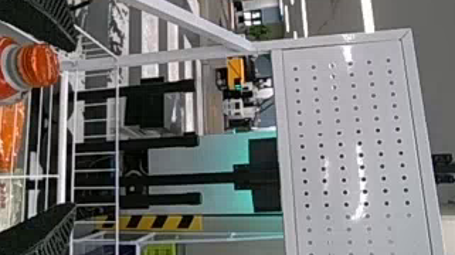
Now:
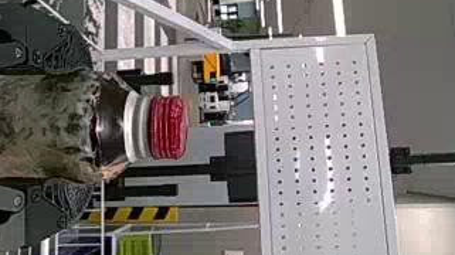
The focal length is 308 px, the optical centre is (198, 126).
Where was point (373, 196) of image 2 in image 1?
[415, 210]
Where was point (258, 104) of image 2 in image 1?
[281, 107]
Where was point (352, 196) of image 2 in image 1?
[389, 210]
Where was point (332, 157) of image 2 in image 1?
[365, 167]
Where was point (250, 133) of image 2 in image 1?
[274, 140]
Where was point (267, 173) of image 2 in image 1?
[291, 182]
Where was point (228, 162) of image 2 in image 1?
[252, 170]
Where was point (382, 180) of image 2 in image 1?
[424, 192]
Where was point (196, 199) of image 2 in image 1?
[220, 207]
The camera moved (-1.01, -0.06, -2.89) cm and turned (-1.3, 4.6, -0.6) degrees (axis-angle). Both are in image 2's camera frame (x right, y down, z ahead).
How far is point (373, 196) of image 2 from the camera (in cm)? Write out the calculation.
Same point in image 1: (415, 210)
Lens distortion: small
With the camera's turn undone = (415, 210) rotated by (1.3, -4.6, 0.6) degrees = (378, 201)
Parallax in x = 378 − 373 = 5 px, too small to triangulate
Depth ≈ 44.2 cm
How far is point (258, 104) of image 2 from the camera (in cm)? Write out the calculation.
Same point in image 1: (281, 107)
Lens distortion: small
With the camera's turn undone = (281, 107) rotated by (1.3, -4.6, 0.6) degrees = (255, 101)
Parallax in x = 255 − 258 = -3 px, too small to triangulate
Depth ≈ 47.2 cm
